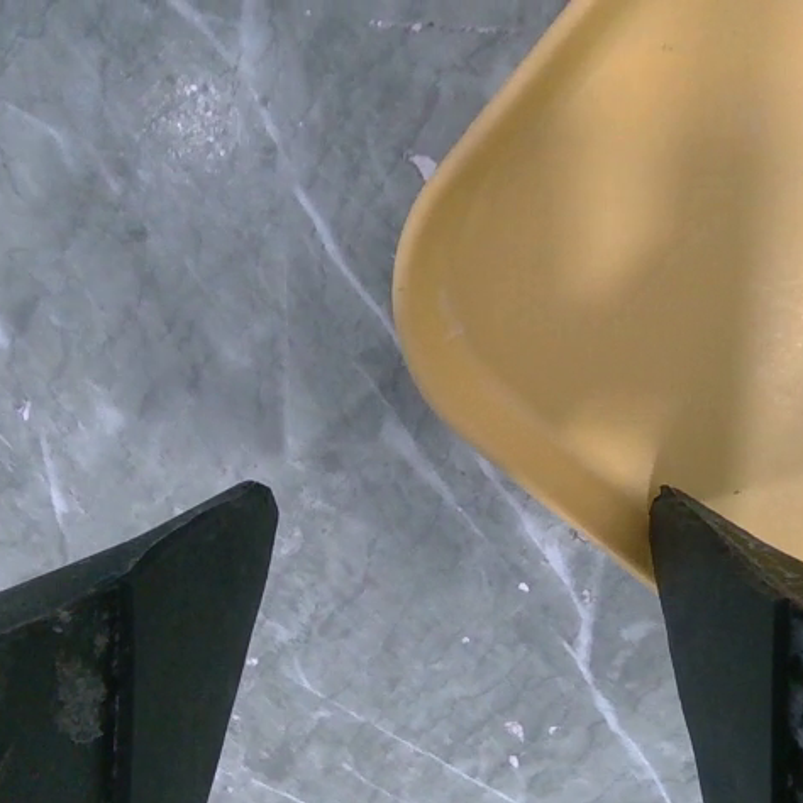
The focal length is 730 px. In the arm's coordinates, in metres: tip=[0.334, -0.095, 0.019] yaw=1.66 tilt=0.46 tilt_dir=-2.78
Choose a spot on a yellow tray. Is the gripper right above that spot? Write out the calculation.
Yellow tray: at (751, 202)
Where the gripper would land: (465, 473)
Gap right in the image ~ 0.050 m
Gap up in the image ~ 0.059 m
Image right, in the arm's axes = (cos(yaw), sin(yaw)) = (cos(1.66), sin(1.66)) = (-0.089, 0.996)
Image up, in the arm's axes = (-sin(yaw), cos(yaw)) = (-0.996, -0.089)
Move = gap right * image right + gap up * image up = 0.050 * (-0.089, 0.996) + 0.059 * (-0.996, -0.089) = (-0.063, 0.045) m
Target = tip + move = (0.334, -0.095) + (-0.063, 0.045) = (0.271, -0.050) m
Distance to move = sqrt((-0.063)**2 + 0.045**2) = 0.077 m
Lined up (within 0.02 m)? 0.077 >= 0.02, so no
